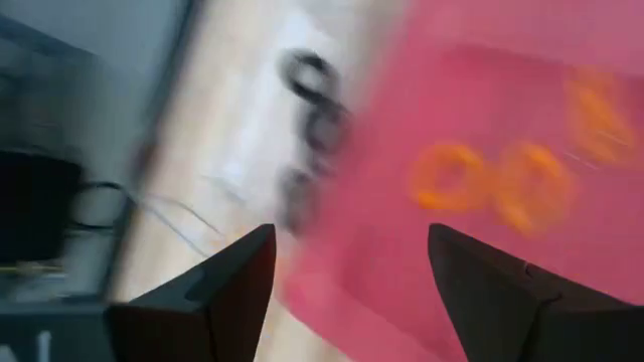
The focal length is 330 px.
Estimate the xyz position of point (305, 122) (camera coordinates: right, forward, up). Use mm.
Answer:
(-19, 328, 62)

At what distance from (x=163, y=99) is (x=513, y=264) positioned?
45.6 centimetres

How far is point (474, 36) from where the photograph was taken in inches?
10.41

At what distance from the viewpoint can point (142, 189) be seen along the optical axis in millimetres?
428

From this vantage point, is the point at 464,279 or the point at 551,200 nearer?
the point at 464,279

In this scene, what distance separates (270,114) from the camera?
35.1cm

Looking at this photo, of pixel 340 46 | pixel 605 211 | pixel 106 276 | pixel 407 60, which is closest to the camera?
pixel 605 211

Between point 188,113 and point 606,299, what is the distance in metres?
0.435

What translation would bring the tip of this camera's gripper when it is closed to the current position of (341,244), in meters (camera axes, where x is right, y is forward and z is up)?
(0.005, 0.179, -0.035)

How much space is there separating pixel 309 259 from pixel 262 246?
0.221m

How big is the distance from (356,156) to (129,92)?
2.379m

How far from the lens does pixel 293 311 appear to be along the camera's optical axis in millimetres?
301

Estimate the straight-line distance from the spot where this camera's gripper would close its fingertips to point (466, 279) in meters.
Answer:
0.038

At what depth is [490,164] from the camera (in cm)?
24.4

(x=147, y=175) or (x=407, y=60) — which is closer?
(x=407, y=60)

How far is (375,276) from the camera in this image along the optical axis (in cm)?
27.1

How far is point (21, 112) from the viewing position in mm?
2318

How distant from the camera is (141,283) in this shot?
40.6cm

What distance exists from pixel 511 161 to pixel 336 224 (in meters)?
0.148

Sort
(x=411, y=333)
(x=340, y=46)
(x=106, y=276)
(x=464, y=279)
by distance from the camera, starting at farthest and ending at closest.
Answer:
(x=106, y=276), (x=340, y=46), (x=411, y=333), (x=464, y=279)

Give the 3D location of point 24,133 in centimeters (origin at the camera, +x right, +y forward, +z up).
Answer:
(-215.5, 231.5, 36.7)

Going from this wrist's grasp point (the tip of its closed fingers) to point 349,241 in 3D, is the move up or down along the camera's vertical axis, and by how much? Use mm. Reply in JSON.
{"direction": "down", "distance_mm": 31}

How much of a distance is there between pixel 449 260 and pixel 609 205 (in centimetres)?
18.9

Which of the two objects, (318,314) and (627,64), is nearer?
(627,64)

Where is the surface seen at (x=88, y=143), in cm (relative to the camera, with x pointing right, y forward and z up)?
(-164.4, 224.0, 28.5)

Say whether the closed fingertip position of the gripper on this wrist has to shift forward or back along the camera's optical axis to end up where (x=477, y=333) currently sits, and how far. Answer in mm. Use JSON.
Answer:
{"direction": "back", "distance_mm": 30}

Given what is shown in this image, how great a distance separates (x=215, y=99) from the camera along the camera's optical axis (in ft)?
1.300
